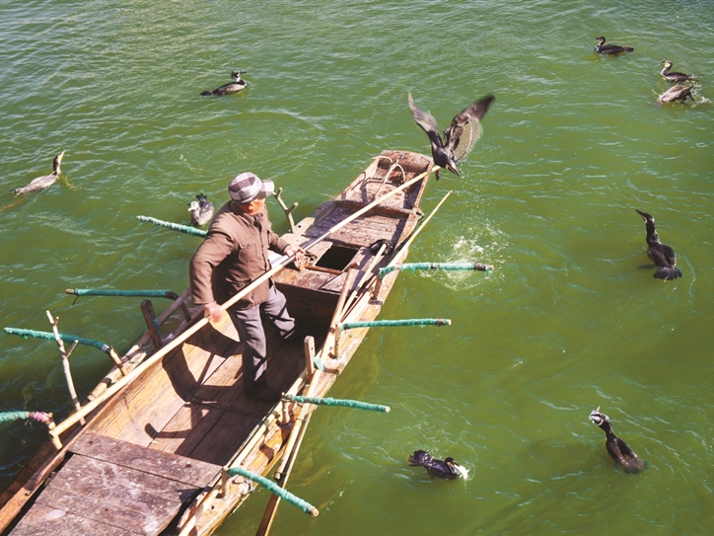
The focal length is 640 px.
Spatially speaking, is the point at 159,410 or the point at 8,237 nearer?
the point at 159,410

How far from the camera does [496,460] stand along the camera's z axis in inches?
324

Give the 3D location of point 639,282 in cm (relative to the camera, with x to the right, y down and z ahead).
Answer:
(474, 25, 1081)

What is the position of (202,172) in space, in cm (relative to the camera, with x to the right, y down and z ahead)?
(-340, -211, 1412)

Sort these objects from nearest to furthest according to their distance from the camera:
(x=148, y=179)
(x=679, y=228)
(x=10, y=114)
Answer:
(x=679, y=228), (x=148, y=179), (x=10, y=114)

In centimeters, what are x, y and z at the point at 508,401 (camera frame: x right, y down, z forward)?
(213, 187, 905)

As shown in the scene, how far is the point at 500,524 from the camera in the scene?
296 inches

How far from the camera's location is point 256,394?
8.18 m

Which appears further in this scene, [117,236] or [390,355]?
[117,236]

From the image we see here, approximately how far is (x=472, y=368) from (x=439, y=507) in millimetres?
2457

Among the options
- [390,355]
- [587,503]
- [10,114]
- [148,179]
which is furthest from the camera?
[10,114]

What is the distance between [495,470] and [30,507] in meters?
5.28

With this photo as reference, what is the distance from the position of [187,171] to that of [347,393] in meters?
7.26

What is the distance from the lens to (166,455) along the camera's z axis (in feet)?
21.5

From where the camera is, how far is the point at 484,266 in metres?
8.54

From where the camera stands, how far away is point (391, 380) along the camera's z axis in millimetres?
9513

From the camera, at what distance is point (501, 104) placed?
1558 centimetres

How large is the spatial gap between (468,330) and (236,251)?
4.64m

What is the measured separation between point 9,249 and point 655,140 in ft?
44.6

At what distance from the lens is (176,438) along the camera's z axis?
7806 millimetres

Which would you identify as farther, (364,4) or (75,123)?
(364,4)

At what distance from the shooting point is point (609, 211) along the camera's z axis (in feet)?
40.6

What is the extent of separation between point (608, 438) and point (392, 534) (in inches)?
114
